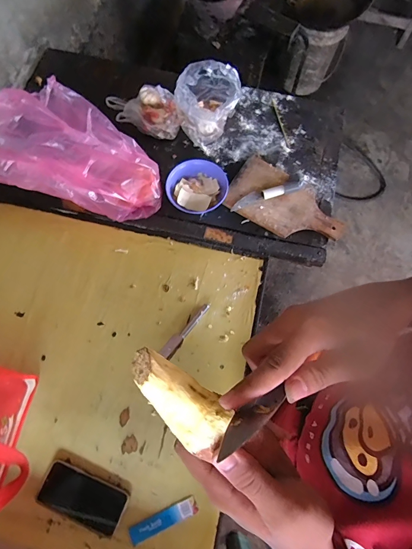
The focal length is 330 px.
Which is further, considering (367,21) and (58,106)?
(367,21)

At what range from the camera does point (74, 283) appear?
78.6 centimetres

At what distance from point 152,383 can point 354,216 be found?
166.8 centimetres

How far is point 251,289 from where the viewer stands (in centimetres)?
78.4

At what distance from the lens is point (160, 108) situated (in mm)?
899

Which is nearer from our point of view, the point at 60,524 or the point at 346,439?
the point at 346,439

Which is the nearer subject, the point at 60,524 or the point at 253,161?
the point at 60,524

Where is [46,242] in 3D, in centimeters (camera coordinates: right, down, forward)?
(-39.1, -7.9, 81.5)

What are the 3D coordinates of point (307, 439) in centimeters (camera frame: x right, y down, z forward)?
(11.1, 18.0, 36.2)

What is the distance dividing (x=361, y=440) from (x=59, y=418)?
0.604 m

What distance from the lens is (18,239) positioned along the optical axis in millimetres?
815

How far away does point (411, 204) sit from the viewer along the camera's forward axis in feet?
5.518

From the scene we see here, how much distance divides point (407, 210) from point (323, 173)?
1.066 meters

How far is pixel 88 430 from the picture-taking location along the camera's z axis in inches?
26.70

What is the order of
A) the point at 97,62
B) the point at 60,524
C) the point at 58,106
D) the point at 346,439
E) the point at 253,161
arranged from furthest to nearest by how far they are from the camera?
the point at 97,62, the point at 253,161, the point at 58,106, the point at 60,524, the point at 346,439

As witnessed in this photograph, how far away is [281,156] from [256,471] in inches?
32.24

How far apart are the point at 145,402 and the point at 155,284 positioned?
0.263 meters

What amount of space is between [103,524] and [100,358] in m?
0.472

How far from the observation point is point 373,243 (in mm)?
1613

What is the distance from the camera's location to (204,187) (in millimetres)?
823

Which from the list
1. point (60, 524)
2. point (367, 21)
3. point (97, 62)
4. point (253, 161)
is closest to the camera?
point (60, 524)

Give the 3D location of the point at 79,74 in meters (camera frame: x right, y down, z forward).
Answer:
(-0.381, -0.602, 0.999)

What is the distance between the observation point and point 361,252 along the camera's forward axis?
5.277 feet
